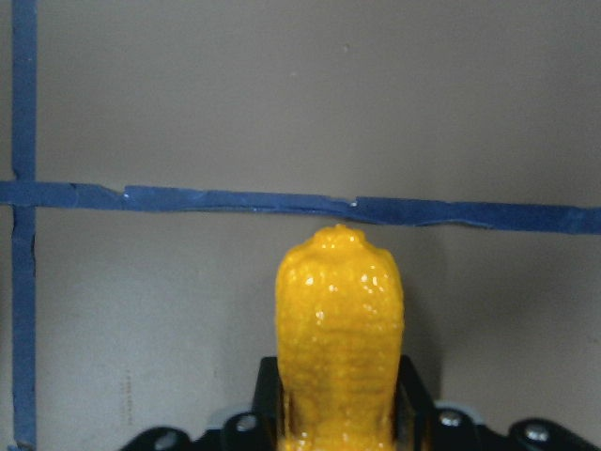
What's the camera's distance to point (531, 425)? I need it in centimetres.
10.5 cm.
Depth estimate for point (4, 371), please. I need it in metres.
0.176 m.
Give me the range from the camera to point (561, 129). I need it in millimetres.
152 mm.
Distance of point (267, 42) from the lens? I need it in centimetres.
15.7 cm.
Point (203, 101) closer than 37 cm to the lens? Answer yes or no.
Yes.
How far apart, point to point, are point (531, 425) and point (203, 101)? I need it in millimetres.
144 mm.
